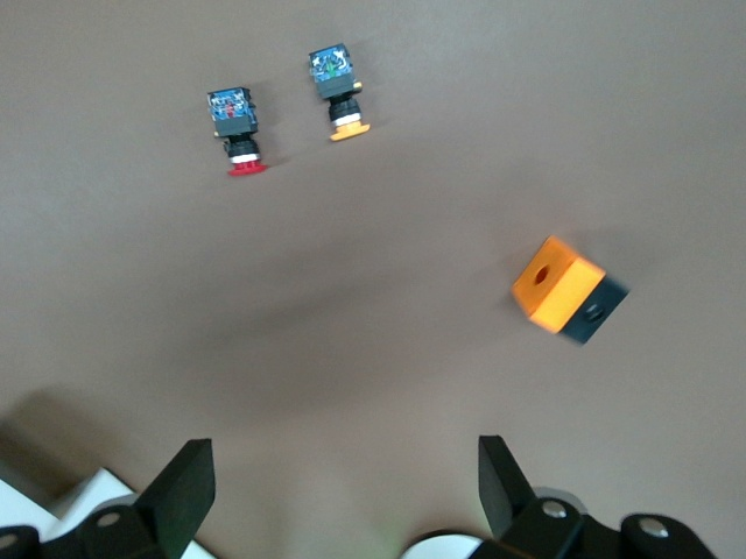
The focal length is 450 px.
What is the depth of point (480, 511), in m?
0.637
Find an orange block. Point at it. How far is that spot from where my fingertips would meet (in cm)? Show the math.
Where the fingertips would meet: pixel (346, 445), depth: about 16.4 cm
Orange block: pixel (557, 280), depth: about 42.6 cm
Forward = object depth - fingertip depth = 42.6 - 16.4 = 26.2 cm
Right of the fingertips: about 18.3 cm
Down from the fingertips: about -6.1 cm
Distance = sqrt(forward^2 + right^2 + down^2) = sqrt(26.2^2 + 18.3^2 + (-6.1)^2) = 32.5 cm
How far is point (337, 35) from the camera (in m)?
0.411
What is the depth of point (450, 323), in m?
0.523
